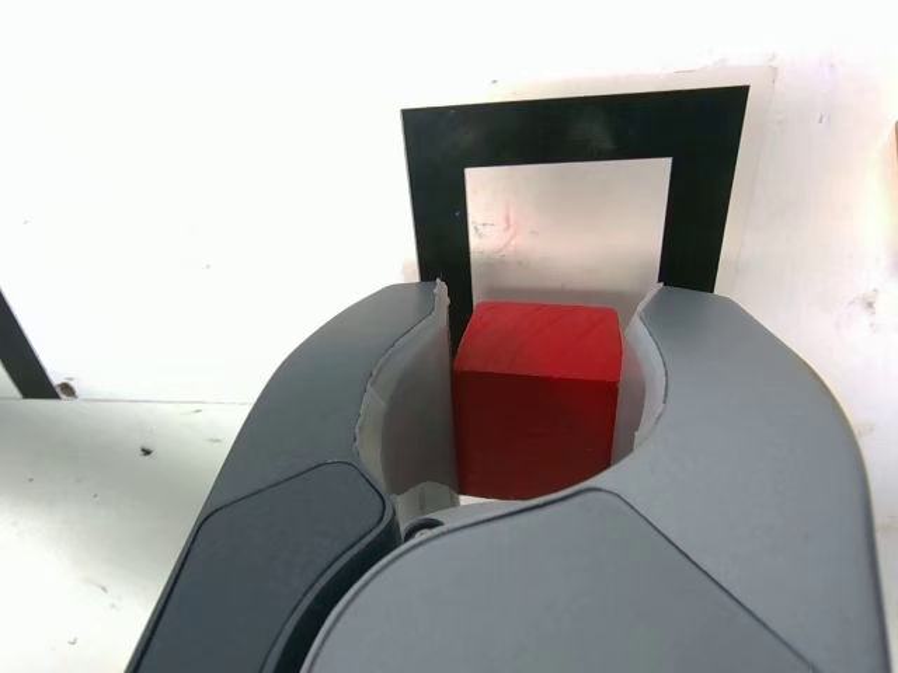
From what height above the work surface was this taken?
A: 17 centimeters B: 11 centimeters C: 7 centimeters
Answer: A
